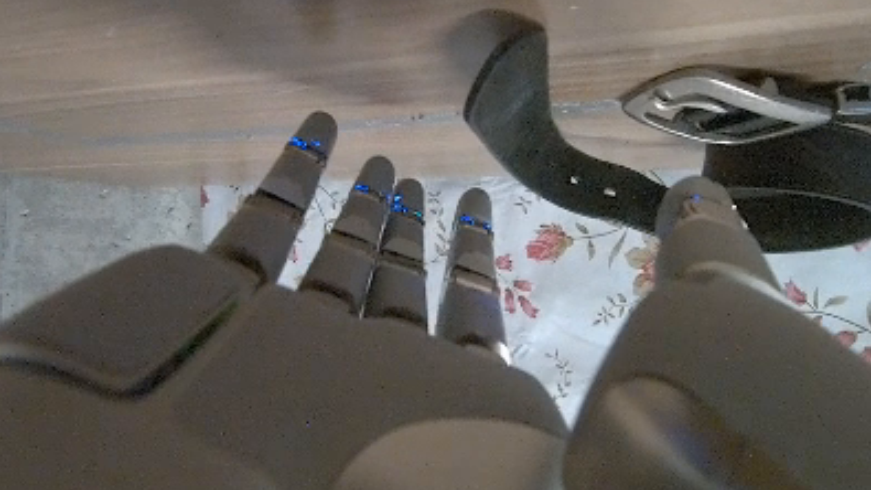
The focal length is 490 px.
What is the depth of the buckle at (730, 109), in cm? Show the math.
Physical size: about 7.3 cm
Opposite edges: (630, 92), (819, 125)
Apparent size = sqrt((819 - 630)^2 + (125 - 92)^2) = 192 px
Distance = focal length * physical size / apparent size = 490 * 7.3 / 192 = 18.6 cm
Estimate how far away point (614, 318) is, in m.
0.489
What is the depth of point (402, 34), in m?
0.153
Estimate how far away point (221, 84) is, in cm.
20.8
